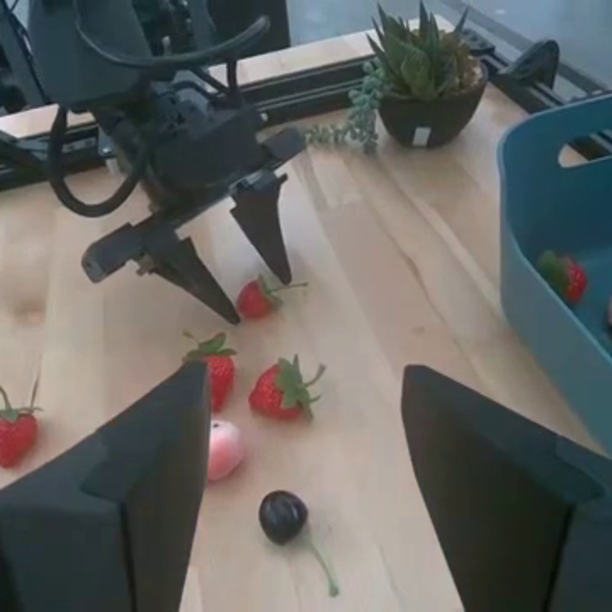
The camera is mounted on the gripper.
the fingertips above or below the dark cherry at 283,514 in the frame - above
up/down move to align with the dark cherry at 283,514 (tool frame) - down 5.7in
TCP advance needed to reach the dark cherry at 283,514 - 5.1in
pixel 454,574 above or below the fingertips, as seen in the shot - below
